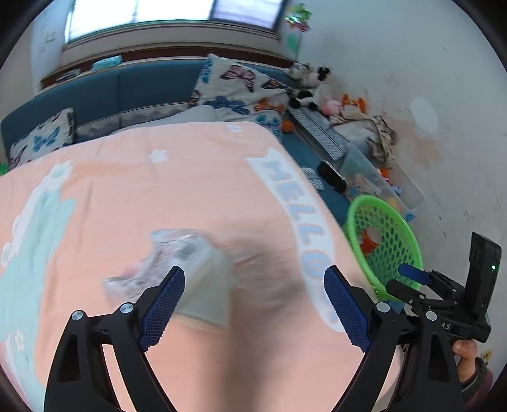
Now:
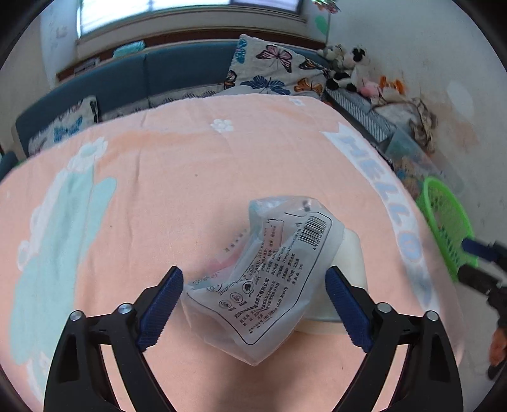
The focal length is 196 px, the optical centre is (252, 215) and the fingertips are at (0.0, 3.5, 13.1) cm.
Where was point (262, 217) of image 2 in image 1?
[155, 242]
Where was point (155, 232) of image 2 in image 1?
[97, 243]
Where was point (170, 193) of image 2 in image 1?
[109, 214]
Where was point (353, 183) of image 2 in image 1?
[261, 206]
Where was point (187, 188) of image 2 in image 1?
[121, 211]
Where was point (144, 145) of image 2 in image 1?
[96, 172]
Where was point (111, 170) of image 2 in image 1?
[72, 192]
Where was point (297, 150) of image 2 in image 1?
[216, 177]
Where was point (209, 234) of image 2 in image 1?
[133, 248]
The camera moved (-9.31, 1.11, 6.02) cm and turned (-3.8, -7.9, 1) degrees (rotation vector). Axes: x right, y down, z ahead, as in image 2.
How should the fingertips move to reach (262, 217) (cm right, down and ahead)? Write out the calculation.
In image 1: (155, 242)
Lens distortion: too large to triangulate
Depth by eye ≈ 13.8 cm
Right of the camera = (x - centre x) · depth / focal length = (262 - 252) · 13.8 / 196 = 0.7 cm
Down from the camera = (y - centre y) · depth / focal length = (217 - 215) · 13.8 / 196 = 0.1 cm
Offset = (right, down, depth) - fingertips = (0.7, 0.1, 13.8) - (0.0, 3.5, 13.1) = (0.7, -3.4, 0.7) cm
If I closed now, would that point be between the fingertips? no
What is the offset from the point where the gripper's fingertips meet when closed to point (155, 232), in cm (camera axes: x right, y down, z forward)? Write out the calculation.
In image 1: (97, 243)
Lens distortion: too large to triangulate
Depth by eye ≈ 18.6 cm
Right of the camera ≈ -10.2 cm
Down from the camera ≈ 1.8 cm
Offset = (right, down, depth) - fingertips = (-10.2, 1.8, 18.6) - (0.0, 3.5, 13.1) = (-10.2, -1.7, 5.5) cm
If I closed now, would that point be between the fingertips? no
